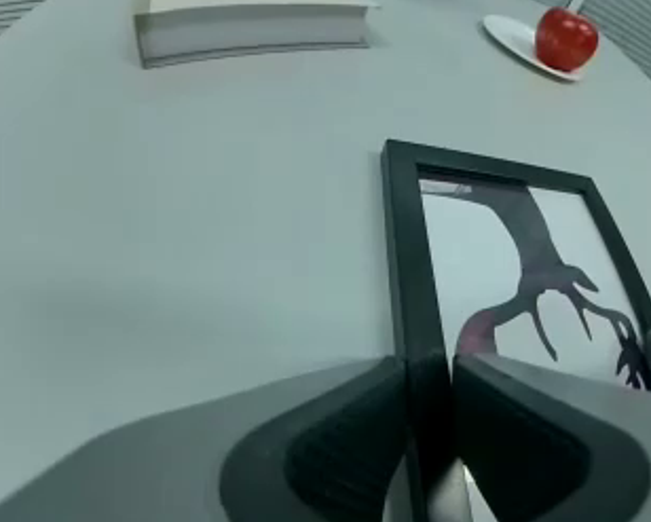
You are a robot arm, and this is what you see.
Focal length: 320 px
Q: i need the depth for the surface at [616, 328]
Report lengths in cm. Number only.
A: 12.0
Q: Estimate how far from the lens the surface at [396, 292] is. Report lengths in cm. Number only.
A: 13.0
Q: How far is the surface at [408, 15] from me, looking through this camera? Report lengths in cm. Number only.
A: 28.0
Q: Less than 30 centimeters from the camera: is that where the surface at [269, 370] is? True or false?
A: True.
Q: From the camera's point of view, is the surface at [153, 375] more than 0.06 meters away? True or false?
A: True.
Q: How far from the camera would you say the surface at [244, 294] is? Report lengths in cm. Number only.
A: 12.7
